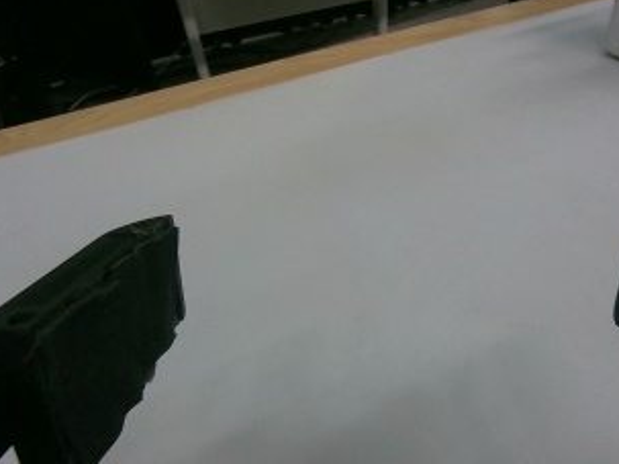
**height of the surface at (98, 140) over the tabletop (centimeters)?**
~0.0 centimetres.

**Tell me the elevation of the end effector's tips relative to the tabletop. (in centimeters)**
~9.6 centimetres.

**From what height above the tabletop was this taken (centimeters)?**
~17.9 centimetres.

